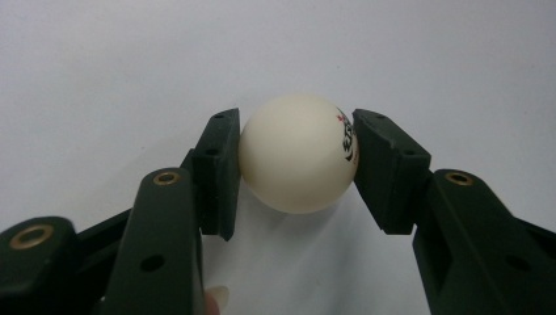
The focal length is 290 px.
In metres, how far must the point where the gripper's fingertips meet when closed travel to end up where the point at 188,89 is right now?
0.055

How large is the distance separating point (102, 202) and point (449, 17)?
23.4cm

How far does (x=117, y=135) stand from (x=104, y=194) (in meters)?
0.024

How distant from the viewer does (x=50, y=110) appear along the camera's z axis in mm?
110

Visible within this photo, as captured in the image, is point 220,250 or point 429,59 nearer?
point 220,250

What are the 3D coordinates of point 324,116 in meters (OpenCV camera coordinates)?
(0.014, -0.012, 0.085)

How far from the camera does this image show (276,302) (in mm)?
97

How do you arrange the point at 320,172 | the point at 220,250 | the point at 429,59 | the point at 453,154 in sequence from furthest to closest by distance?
the point at 429,59 → the point at 453,154 → the point at 220,250 → the point at 320,172

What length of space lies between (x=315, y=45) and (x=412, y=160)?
3.98 inches

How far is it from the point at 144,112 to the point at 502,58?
0.223 meters

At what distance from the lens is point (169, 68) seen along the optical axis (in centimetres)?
12.9

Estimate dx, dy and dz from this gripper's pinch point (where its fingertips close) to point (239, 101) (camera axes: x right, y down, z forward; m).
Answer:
(-0.022, -0.021, 0.022)

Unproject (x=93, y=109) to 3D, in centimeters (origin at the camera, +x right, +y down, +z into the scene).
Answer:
(-7.4, -1.9, 11.4)

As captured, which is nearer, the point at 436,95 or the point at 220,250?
the point at 220,250

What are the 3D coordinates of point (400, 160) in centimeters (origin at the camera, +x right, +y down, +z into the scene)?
(3.4, 0.1, 7.8)

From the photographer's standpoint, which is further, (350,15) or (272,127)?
(350,15)

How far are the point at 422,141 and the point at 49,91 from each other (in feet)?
0.554

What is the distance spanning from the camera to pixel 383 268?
0.363 feet

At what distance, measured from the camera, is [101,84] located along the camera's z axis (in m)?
0.119

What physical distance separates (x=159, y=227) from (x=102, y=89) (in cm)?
8.7

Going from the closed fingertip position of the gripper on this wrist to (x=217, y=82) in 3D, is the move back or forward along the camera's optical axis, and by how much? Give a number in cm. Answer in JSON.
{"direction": "forward", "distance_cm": 2.4}

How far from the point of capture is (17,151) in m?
0.102

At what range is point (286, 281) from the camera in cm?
10.1

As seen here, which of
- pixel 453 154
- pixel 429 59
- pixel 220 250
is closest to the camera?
pixel 220 250

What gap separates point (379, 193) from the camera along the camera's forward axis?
0.289ft

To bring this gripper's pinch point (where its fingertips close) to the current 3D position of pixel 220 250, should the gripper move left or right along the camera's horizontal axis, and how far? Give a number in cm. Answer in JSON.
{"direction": "left", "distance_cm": 2.5}

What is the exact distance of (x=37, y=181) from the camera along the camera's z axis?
0.324ft
